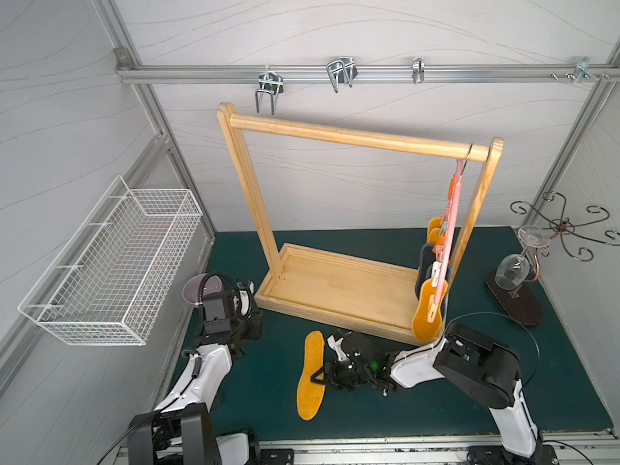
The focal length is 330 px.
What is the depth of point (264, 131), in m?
0.657
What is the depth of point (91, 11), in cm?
71.0
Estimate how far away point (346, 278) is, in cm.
111.0
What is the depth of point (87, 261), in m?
0.650
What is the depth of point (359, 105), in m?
0.914
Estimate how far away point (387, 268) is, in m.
1.090
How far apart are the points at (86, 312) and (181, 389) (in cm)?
32.9
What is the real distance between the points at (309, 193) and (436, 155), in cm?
63.8
